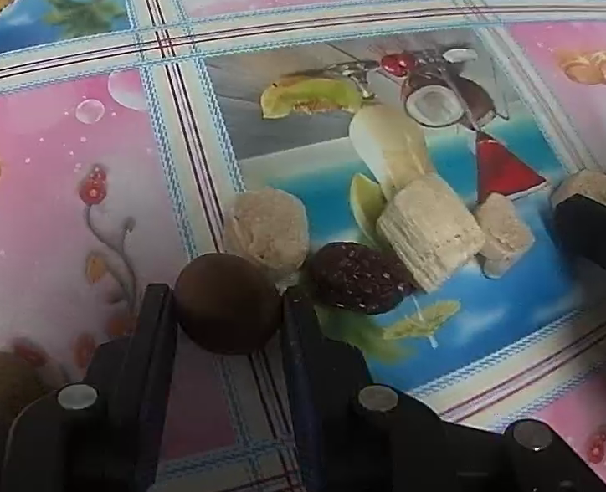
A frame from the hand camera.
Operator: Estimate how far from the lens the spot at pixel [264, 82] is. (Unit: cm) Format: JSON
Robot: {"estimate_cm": 17.0}
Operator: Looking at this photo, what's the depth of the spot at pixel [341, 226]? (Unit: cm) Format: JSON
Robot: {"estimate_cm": 15.3}
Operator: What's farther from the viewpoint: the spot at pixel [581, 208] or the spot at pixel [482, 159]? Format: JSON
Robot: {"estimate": "spot at pixel [482, 159]"}
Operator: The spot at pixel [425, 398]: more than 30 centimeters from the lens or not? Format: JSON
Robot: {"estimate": false}
